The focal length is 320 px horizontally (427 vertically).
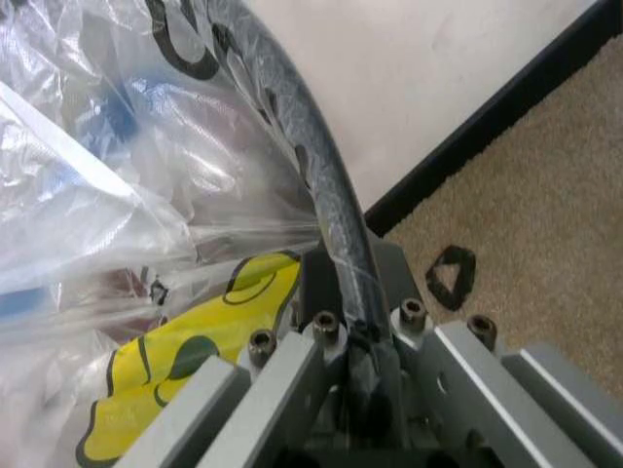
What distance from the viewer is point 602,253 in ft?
1.07

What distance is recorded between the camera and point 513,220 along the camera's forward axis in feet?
1.28

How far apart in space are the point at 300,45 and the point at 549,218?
1.065ft

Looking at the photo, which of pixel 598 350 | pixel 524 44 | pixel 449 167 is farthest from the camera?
pixel 449 167

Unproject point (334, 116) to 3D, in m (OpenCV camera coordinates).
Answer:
(0.032, -0.111, 0.392)

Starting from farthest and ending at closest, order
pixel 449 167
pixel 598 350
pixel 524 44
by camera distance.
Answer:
pixel 449 167, pixel 524 44, pixel 598 350

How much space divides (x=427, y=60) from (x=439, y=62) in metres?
0.01

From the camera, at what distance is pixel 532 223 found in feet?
1.24

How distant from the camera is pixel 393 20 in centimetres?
34.4

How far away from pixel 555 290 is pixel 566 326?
3.1cm

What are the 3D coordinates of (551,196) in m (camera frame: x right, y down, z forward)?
(0.291, -0.036, 0.375)

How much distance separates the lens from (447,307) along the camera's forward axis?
40.2 centimetres

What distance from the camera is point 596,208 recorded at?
344 millimetres

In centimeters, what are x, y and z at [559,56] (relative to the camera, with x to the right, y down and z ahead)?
(31.3, -16.9, 39.1)

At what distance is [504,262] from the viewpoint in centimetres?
38.0

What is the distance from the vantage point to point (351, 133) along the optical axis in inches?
16.06

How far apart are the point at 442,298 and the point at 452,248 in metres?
0.06

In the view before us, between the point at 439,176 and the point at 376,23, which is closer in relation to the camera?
the point at 376,23

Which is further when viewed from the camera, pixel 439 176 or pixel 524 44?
pixel 439 176

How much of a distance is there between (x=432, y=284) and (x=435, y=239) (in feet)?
0.17

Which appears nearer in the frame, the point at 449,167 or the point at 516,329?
the point at 516,329

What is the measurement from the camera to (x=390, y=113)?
401 millimetres

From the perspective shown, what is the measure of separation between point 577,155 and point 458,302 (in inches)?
7.52
